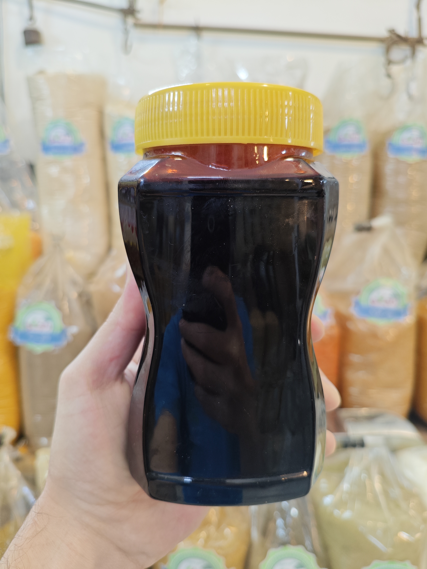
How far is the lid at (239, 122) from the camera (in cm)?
17.9
